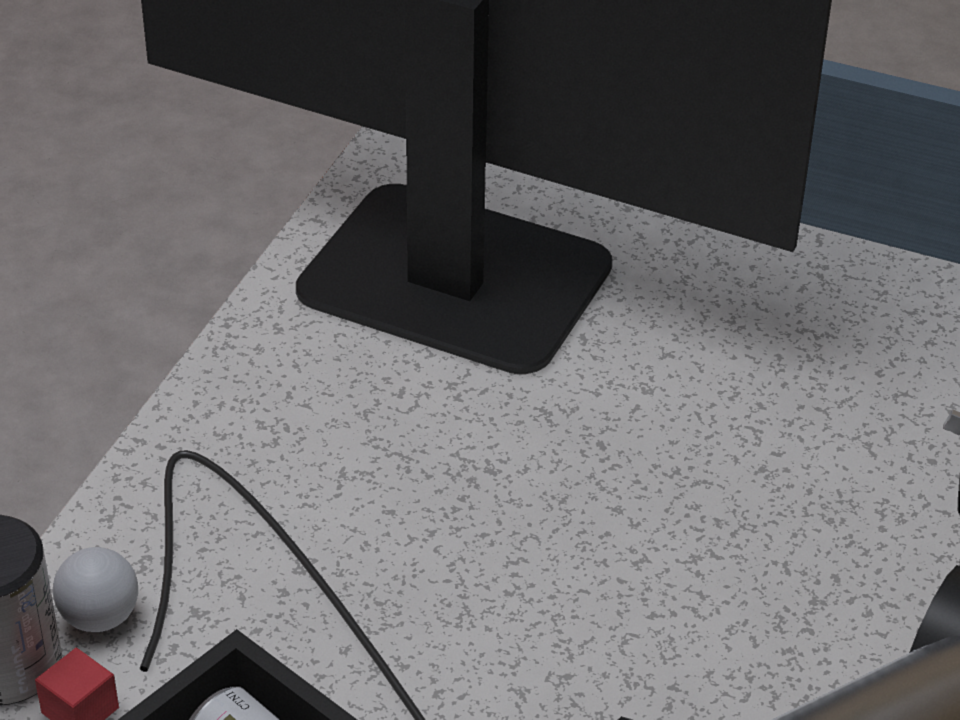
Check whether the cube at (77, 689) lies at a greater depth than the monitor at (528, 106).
No.
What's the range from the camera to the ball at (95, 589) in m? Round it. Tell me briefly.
Somewhere near 1.4 m.
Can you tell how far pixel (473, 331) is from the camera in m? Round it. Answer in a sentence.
I'd say 1.7 m.
